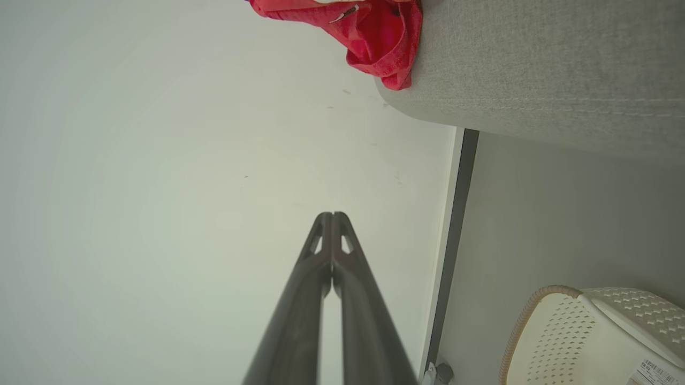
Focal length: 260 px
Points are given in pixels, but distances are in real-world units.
- Can you measure point (154,23) to point (131,191)? Tell me briefly.
- Around 36.7 cm, point to point.
- Can you measure point (218,131) to point (112,208)? Tell me briefly.
- Around 33.4 cm, point to point.
- Can you measure point (603,229) to point (597,128)? Tell me briefly.
- Around 38.3 cm, point to point.
- Tell me the distance from the camera to point (603,229). Answer in a sentence.
- The camera is 40.6 cm from point (603,229).
- What distance separates point (218,131) from the camera? Answer in a sentence.
- It's about 58.0 cm away.
